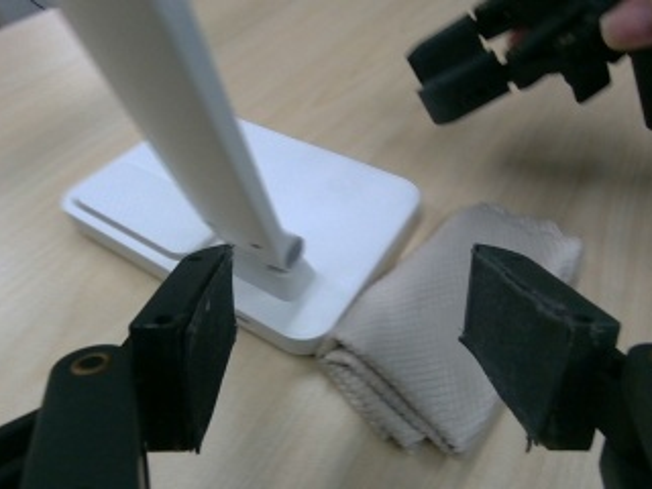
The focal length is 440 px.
depth of the cloth at <439, 306>
Use cm.
Answer:
around 20.4cm
Need the farther of pixel <39, 117> and pixel <33, 349> from the camera.
Answer:
pixel <39, 117>
Give the 3D distance separating the cloth at <439, 306> and pixel <475, 451>. Use cm.
Answer:
around 6.1cm
Not the pixel distance, the real one: how far is pixel <290, 168> from pixel <451, 243> (cm)?
Answer:
around 10.2cm
What's the 3D distance pixel <33, 349> to pixel <127, 68> (cm)?
Answer:
around 15.3cm
So how far away from us is pixel <127, 68> in this picture (cm)?
Answer:
around 11.4cm
